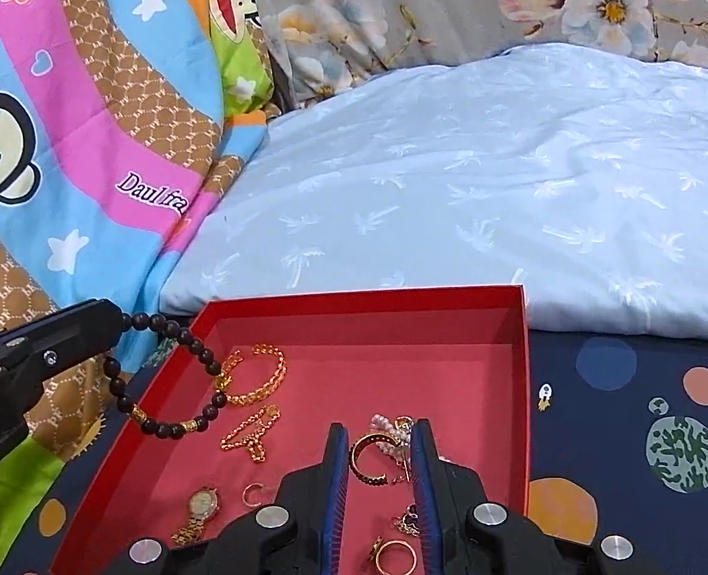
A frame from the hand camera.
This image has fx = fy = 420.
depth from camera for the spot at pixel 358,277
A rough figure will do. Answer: approx. 32 cm
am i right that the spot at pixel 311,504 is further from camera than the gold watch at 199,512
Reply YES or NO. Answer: NO
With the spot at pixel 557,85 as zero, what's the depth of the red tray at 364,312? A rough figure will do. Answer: approx. -38 cm
